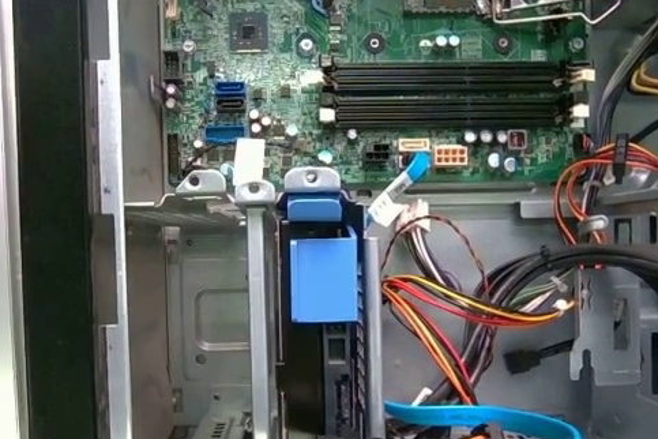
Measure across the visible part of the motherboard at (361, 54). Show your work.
Physical size: about 24.3 cm
Edge pixels: (164, 54), (586, 54)
Size in pixels = 586 - 164 = 422 px
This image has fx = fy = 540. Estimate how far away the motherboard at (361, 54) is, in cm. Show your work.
Depth = focal length * physical size / size in pixels = 540 * 24.3 / 422 = 31.1 cm
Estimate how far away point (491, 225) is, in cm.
32.5
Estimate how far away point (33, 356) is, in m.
0.149
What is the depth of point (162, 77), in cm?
29.9
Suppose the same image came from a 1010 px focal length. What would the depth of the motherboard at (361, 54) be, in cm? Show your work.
Depth = focal length * physical size / size in pixels = 1010 * 24.3 / 422 = 58.2 cm
